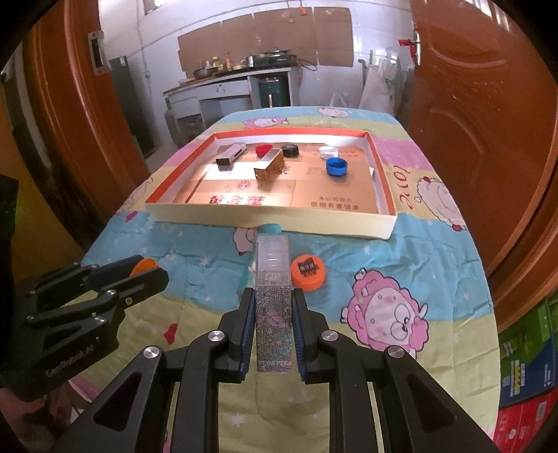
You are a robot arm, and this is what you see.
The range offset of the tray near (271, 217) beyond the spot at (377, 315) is 6cm.
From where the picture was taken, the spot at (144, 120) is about 213cm away.
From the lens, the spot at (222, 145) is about 40cm away.
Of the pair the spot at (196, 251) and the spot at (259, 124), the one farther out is the spot at (259, 124).
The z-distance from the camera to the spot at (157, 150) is 240cm.
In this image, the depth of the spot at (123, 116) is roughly 28cm.
